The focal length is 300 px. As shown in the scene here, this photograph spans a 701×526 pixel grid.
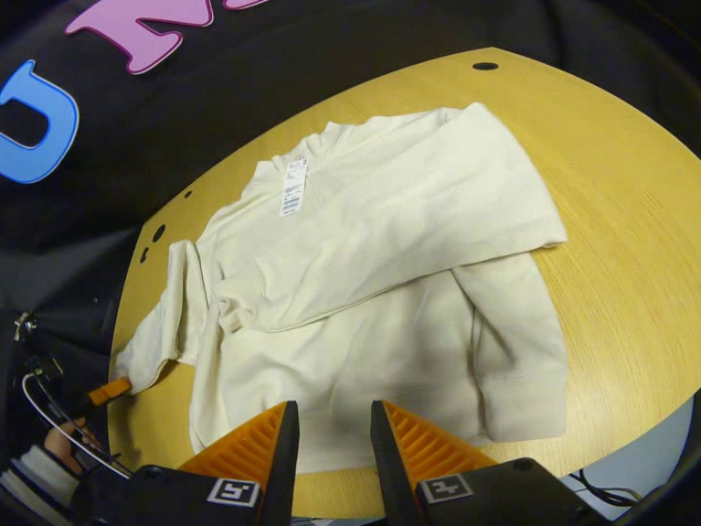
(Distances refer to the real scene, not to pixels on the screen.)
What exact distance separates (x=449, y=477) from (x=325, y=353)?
0.20 m

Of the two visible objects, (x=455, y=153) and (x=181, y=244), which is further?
(x=181, y=244)

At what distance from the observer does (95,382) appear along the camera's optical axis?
0.65 meters

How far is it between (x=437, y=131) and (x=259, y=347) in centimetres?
36.5

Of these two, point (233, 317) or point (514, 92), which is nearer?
point (233, 317)

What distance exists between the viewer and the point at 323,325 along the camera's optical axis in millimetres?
274

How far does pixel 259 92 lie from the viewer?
0.50 m

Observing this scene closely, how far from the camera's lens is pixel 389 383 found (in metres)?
0.21

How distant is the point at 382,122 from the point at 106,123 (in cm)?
54.8

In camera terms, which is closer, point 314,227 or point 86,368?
point 314,227

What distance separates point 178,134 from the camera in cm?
51.5

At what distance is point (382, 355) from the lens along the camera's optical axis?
228mm

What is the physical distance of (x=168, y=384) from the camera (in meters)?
0.35

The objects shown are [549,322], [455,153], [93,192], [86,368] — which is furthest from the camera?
[86,368]

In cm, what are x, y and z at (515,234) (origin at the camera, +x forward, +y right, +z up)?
(22.1, 14.0, 2.9)

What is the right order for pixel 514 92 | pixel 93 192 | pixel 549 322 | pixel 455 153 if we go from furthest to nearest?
pixel 93 192 → pixel 514 92 → pixel 455 153 → pixel 549 322

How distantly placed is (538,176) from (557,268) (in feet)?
0.36

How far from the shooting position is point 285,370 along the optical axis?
259 millimetres

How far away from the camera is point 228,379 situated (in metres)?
0.27

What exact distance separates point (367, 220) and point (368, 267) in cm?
6.7

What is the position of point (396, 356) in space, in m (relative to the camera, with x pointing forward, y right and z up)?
(0.223, 0.038, -0.084)

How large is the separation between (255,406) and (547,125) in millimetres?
516

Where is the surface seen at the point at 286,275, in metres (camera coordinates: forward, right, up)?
(0.329, -0.073, -0.016)
